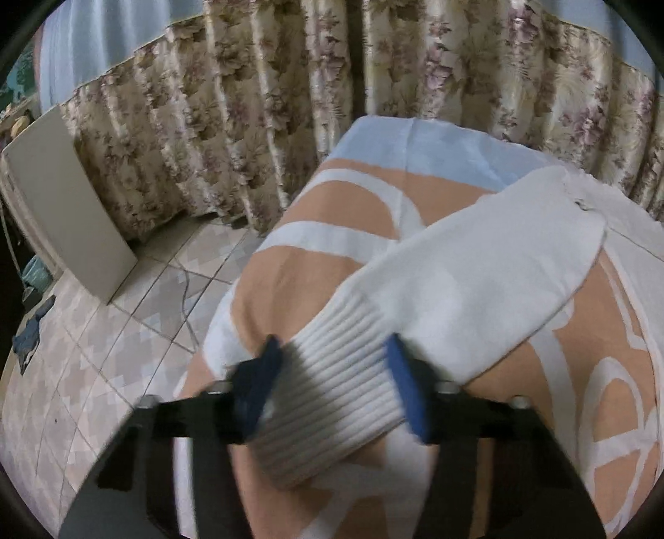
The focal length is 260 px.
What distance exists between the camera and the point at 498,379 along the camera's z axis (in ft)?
0.355

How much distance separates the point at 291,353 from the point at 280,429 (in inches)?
1.51

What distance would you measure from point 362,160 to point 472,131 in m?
0.252

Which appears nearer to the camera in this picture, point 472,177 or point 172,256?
point 472,177

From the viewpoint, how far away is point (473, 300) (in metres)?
0.141

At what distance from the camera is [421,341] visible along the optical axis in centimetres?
12.3

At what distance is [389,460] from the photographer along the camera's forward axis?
0.088m

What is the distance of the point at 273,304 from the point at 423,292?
87mm

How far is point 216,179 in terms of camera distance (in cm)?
92.0

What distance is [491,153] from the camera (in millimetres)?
294

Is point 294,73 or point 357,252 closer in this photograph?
point 357,252

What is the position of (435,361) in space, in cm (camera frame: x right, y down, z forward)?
(5.2, 4.5, 11.6)

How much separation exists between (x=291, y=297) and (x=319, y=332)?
30mm

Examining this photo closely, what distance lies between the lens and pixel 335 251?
0.554 ft

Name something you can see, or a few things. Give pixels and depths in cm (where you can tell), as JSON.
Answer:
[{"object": "tiled floor", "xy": [125, 332], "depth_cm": 78.8}, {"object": "pale board", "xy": [67, 207]}, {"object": "ribbed cuff", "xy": [332, 398], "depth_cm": 10.7}]

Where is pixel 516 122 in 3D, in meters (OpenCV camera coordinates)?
(0.469, -0.382, 0.437)

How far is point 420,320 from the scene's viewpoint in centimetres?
13.0

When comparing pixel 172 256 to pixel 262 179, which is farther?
pixel 172 256
